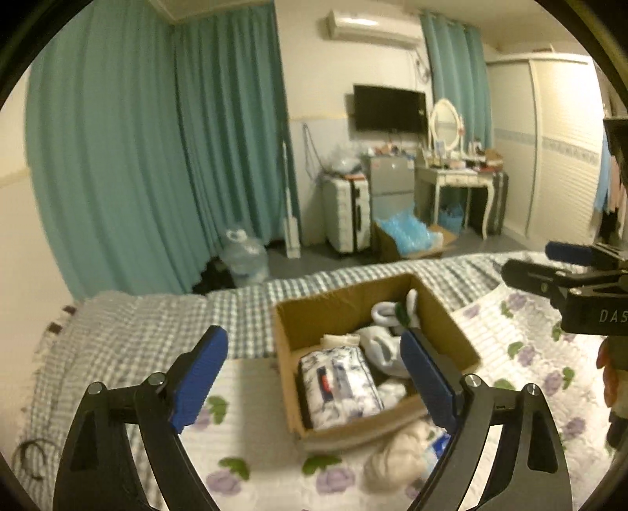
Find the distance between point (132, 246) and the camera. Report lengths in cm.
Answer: 98.4 centimetres
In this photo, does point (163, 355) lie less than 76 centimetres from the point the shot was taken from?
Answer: yes
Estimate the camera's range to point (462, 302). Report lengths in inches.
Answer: 16.6 inches
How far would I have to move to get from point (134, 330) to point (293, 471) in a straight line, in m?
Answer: 0.435 metres
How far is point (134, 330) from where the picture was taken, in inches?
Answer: 16.5 inches
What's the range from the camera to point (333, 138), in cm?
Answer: 185.7 centimetres
